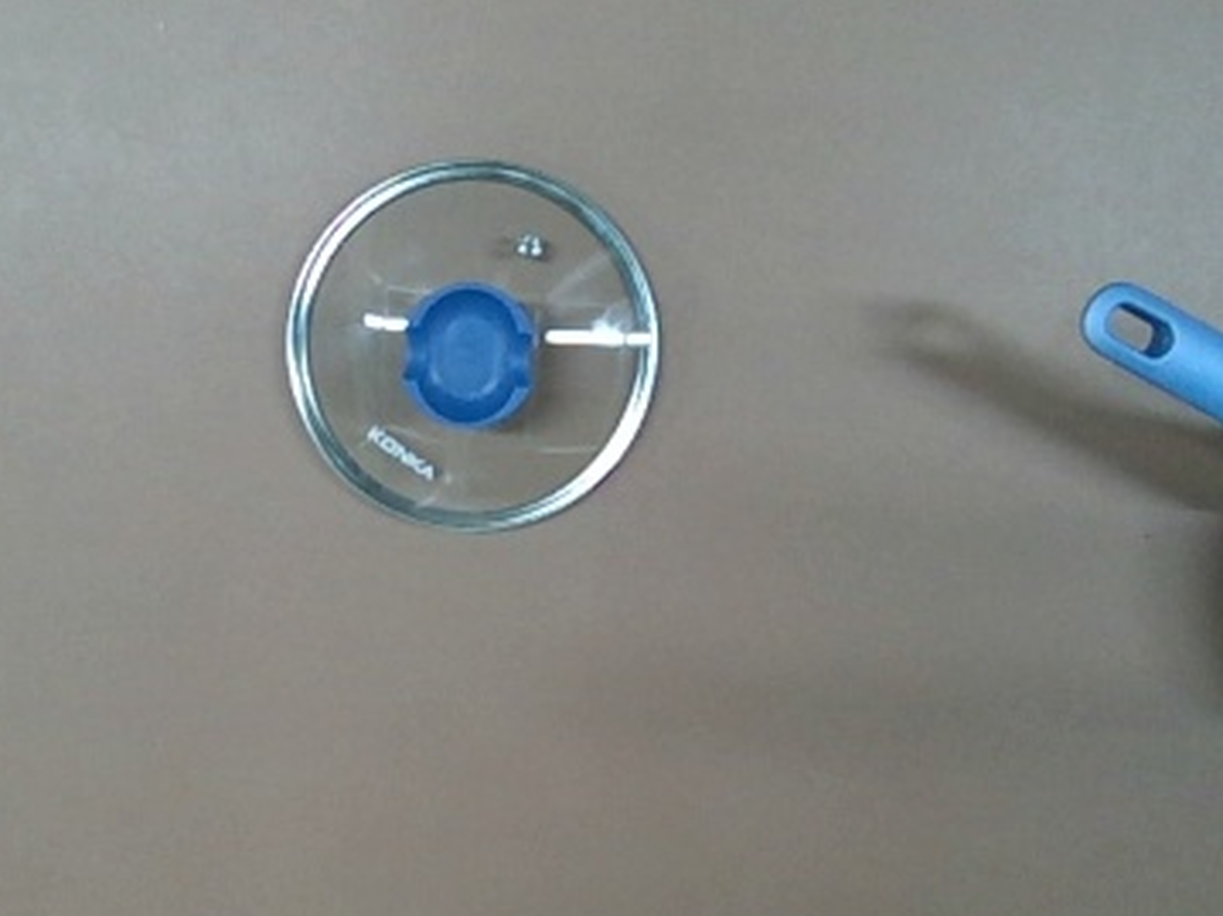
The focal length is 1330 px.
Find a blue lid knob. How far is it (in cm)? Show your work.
Position in the image: (468, 335)
Edges: (464, 427), (475, 284)
Size in the image = sqrt((475 - 464)^2 + (427 - 284)^2) = 143 px
True size ≈ 6.1 cm
Distance from the camera = focal length * true size / size in the image = 1330 * 6.1 / 143 = 56.7 cm
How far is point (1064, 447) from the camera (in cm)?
62.4
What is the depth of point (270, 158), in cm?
60.9
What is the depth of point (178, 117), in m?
0.607
